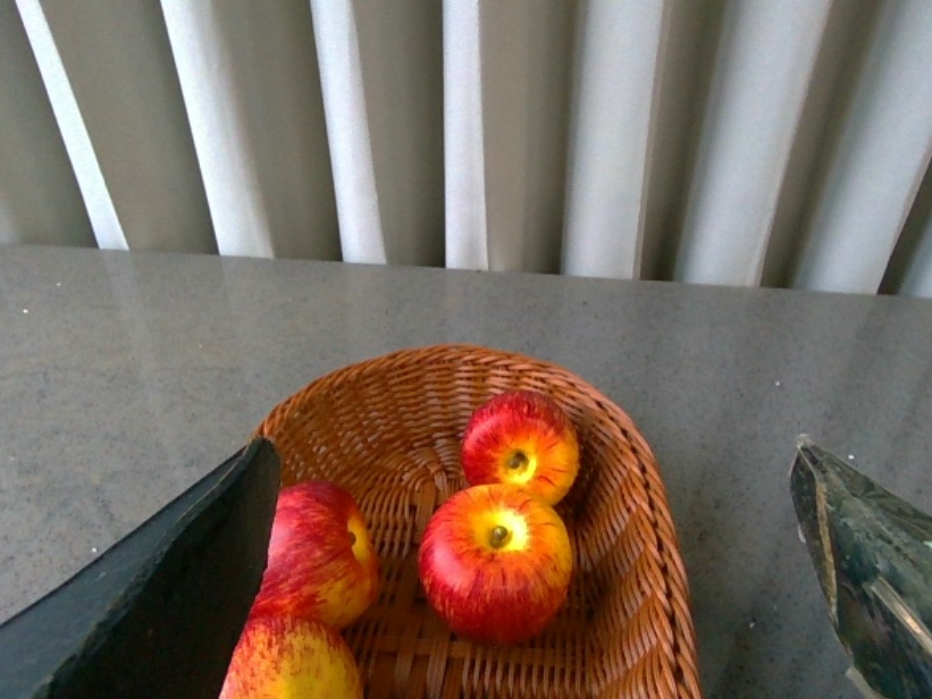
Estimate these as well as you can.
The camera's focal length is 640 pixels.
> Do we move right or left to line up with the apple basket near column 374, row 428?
Left
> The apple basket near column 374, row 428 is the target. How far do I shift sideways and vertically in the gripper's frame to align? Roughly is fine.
0.07 m left; 0.20 m down
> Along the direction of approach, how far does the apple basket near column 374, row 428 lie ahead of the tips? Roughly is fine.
0.26 m
